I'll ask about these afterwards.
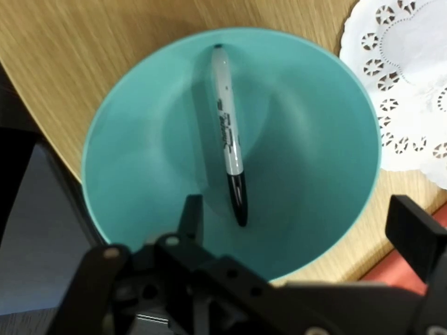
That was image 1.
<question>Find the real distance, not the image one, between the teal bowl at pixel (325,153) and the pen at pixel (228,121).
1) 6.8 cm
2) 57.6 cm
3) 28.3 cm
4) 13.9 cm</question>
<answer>1</answer>
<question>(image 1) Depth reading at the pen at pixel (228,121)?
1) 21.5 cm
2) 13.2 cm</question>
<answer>1</answer>
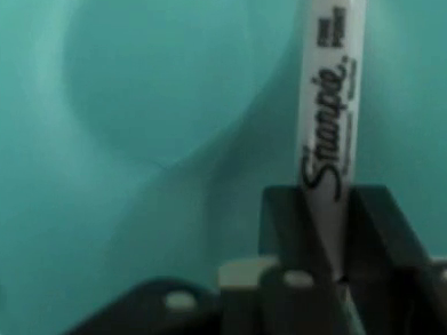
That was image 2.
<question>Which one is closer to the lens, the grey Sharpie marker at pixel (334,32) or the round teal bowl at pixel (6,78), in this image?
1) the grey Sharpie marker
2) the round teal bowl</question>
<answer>1</answer>
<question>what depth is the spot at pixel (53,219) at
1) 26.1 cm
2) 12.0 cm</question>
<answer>1</answer>
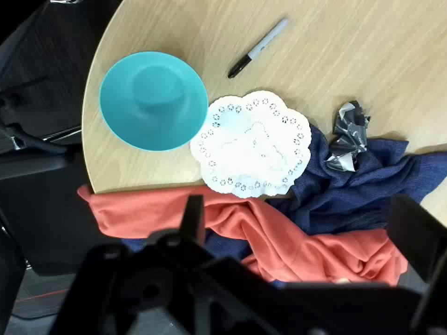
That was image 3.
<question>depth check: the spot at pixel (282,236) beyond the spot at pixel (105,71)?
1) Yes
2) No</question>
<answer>1</answer>
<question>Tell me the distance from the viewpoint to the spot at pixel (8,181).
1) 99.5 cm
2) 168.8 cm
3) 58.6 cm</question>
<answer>1</answer>
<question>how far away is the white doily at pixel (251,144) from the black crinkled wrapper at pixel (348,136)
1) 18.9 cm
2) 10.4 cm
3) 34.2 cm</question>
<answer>1</answer>
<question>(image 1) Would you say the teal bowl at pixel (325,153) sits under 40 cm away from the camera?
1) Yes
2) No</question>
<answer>1</answer>
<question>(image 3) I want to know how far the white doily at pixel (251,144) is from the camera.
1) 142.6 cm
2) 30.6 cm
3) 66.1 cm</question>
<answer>3</answer>
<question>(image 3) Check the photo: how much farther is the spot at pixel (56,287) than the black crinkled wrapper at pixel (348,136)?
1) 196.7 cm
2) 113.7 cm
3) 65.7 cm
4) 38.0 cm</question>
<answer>2</answer>
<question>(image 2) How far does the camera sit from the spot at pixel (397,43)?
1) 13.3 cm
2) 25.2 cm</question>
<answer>2</answer>
